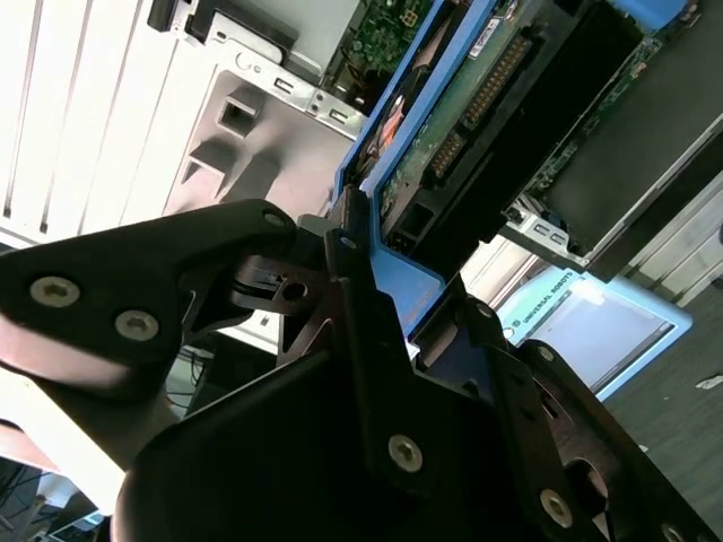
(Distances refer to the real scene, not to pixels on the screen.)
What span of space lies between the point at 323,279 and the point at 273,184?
38.3 cm

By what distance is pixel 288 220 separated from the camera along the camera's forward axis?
115 mm

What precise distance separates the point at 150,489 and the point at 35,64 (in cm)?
51.6

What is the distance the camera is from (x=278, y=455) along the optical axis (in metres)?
0.065

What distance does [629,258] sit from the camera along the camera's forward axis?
1.083 ft

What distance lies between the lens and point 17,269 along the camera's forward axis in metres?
0.068

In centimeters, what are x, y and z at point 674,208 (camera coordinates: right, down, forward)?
(22.1, -4.1, 31.0)

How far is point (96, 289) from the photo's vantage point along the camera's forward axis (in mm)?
72

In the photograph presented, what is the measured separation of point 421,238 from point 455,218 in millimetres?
12

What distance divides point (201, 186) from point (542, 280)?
0.385m

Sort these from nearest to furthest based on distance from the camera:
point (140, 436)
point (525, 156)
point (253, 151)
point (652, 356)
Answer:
point (140, 436)
point (525, 156)
point (253, 151)
point (652, 356)

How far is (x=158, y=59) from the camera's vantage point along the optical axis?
420 mm

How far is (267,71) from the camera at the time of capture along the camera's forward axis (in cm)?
26.7

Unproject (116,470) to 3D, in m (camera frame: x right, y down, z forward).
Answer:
(-0.034, 0.028, 0.062)

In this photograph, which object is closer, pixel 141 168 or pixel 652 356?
pixel 141 168

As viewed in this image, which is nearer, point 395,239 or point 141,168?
point 395,239

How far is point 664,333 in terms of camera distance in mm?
551

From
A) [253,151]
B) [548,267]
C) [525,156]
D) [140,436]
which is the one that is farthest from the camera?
[548,267]

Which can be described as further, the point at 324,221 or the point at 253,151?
the point at 253,151

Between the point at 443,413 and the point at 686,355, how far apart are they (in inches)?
80.34

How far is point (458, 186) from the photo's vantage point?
12.9 centimetres

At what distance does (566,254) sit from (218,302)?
0.959 ft

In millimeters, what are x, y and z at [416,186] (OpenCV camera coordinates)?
(17, -24, 133)
